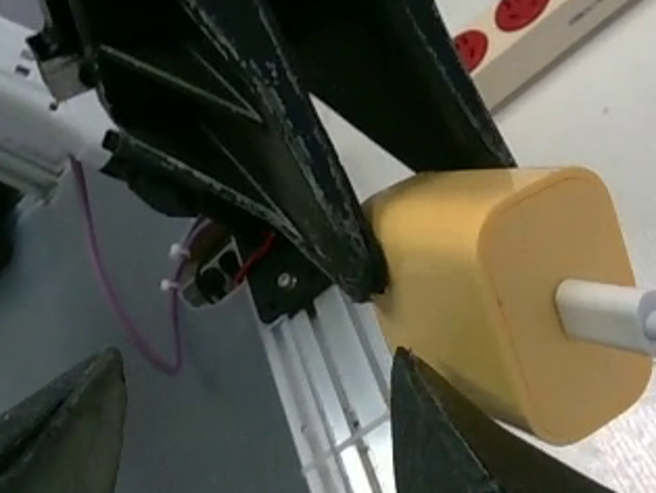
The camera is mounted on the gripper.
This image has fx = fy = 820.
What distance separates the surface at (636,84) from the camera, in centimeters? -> Around 46.2 centimeters
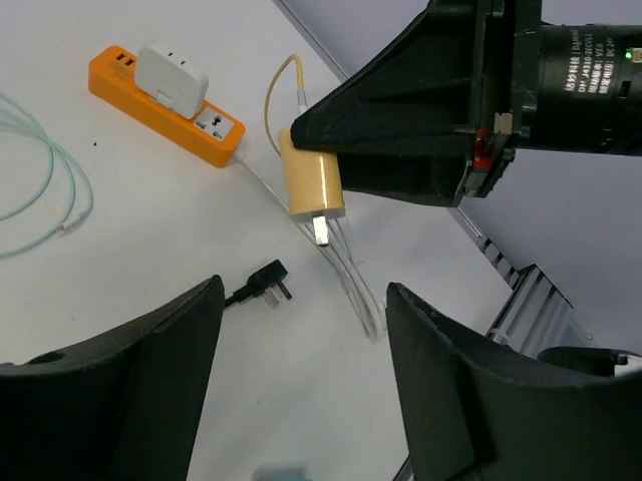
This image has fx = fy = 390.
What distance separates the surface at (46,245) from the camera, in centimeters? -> Around 31.5 centimeters
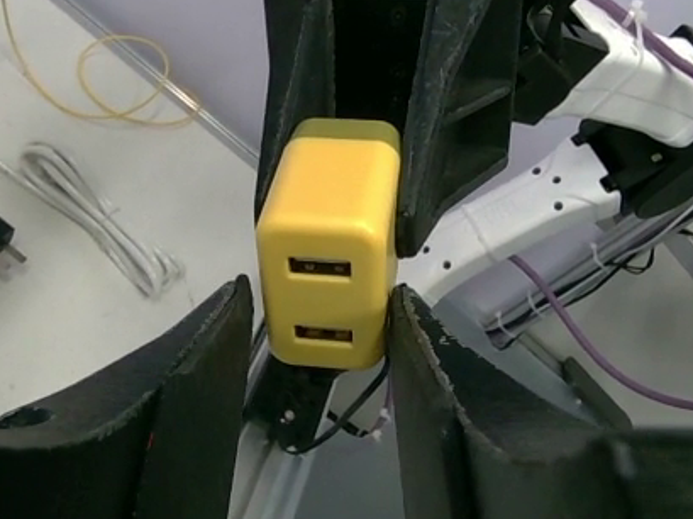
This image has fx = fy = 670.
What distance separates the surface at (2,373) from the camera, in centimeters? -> Around 46.8 centimeters
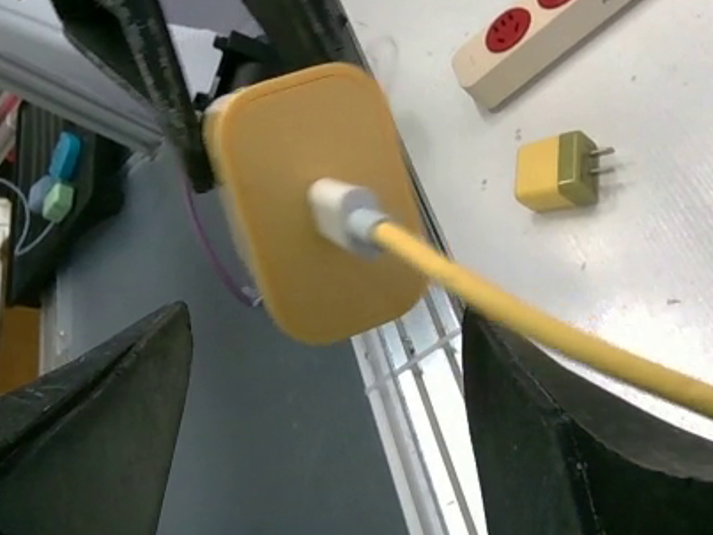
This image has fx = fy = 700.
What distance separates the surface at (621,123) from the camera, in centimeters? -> Around 43.4 centimeters
